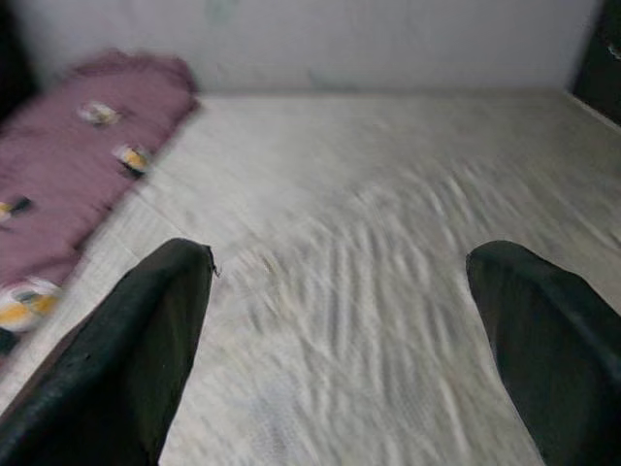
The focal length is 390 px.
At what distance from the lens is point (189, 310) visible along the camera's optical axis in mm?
86

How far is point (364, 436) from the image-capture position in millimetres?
442

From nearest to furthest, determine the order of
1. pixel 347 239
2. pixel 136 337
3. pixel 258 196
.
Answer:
pixel 136 337
pixel 347 239
pixel 258 196

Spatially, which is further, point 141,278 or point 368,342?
point 368,342

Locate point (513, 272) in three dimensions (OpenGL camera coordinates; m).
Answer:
(0.044, -0.009, -0.084)

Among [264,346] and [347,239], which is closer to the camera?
[264,346]

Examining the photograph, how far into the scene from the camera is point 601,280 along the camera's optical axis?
2.031ft

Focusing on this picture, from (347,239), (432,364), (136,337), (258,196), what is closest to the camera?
(136,337)

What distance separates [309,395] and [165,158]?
2.416ft

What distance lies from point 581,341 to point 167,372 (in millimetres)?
72

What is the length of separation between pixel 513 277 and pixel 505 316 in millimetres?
10

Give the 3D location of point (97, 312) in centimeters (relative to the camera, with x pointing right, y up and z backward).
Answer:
(-3.6, -1.4, -6.6)

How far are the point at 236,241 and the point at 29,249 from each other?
0.354 m

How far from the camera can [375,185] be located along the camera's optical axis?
859 millimetres

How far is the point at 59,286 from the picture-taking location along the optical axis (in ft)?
2.105

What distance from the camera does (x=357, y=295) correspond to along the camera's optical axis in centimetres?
60.8

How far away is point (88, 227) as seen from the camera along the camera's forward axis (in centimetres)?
74.6

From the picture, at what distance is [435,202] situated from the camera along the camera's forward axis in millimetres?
802

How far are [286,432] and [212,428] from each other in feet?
0.286

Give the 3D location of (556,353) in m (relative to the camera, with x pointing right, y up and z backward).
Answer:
(0.044, -0.022, -0.070)

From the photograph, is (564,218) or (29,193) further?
(29,193)

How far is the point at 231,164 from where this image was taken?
96.0cm

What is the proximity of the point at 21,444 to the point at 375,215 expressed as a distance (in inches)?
29.46
